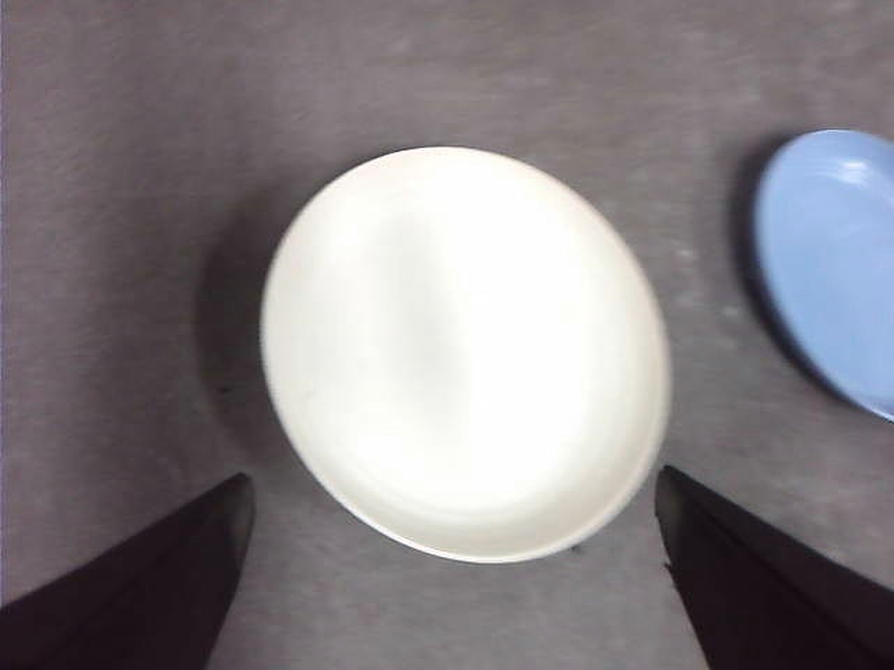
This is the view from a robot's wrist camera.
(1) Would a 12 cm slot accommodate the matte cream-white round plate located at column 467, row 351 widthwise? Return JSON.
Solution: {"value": false}
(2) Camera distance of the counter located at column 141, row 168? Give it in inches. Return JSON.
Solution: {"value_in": 11.8}
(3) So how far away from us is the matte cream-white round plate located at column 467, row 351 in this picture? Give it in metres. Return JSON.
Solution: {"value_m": 0.325}
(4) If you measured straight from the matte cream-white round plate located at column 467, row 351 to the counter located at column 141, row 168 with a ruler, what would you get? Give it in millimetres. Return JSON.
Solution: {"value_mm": 178}
